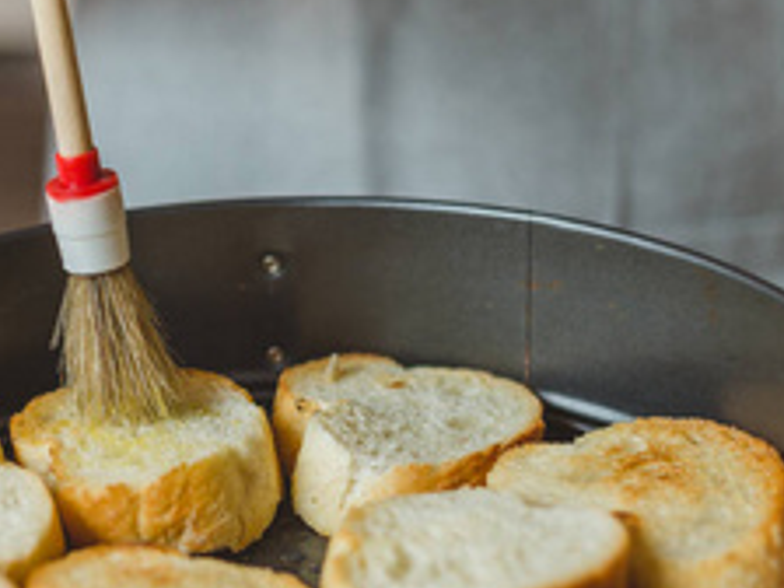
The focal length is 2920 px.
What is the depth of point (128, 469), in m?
0.665
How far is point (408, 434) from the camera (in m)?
0.681
